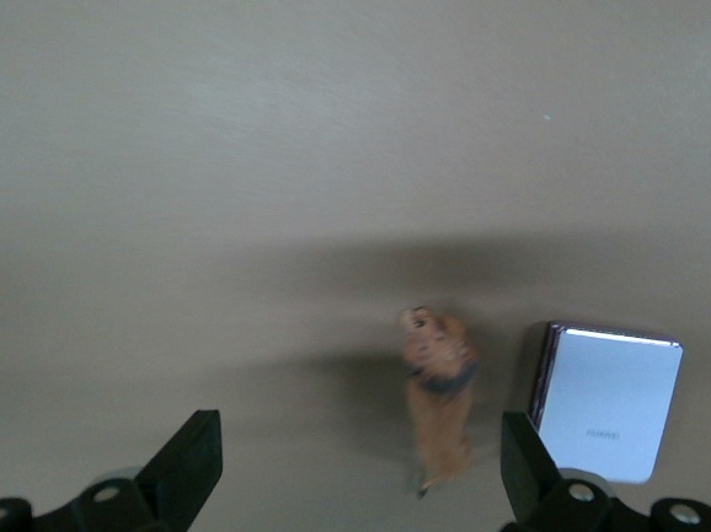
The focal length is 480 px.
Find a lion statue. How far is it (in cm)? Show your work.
Pixel: (437, 397)
Endpoints: (407, 402), (473, 398)
Size in pixels = sqrt((473 - 407)^2 + (402 - 398)^2) = 66 px
Physical size ≈ 3.1 cm
Distance = focal length * physical size / size in pixels = 480 * 3.1 / 66 = 22.5 cm
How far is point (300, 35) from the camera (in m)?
0.246
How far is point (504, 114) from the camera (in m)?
0.257
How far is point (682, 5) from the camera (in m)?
0.253
